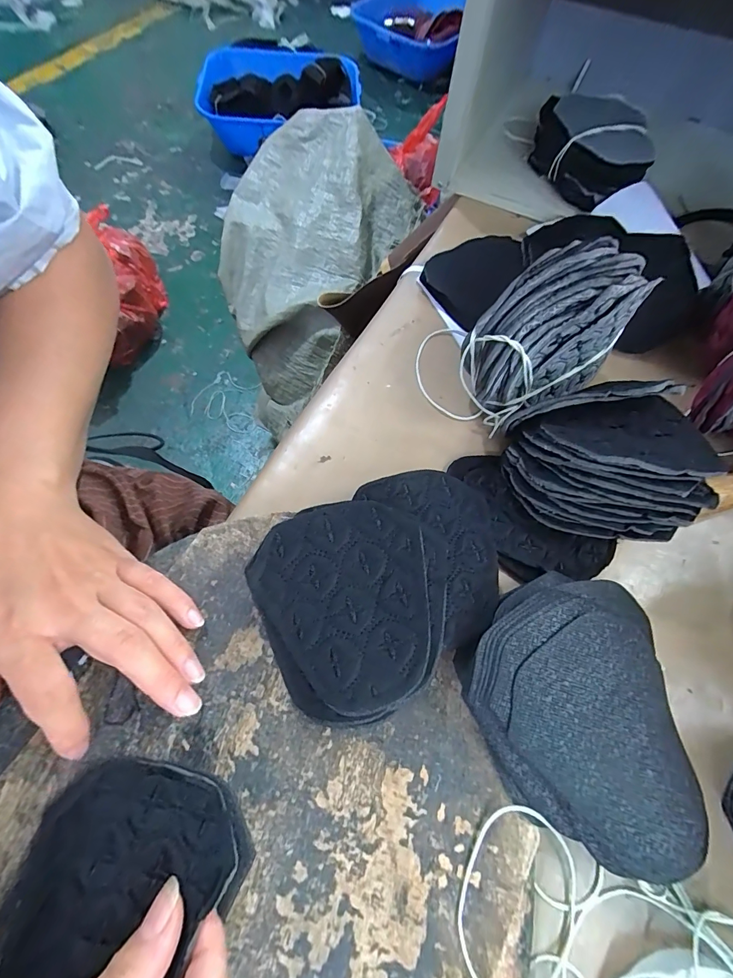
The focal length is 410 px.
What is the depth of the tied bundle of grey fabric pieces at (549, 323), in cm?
28.4
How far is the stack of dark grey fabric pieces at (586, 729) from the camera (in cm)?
21.4
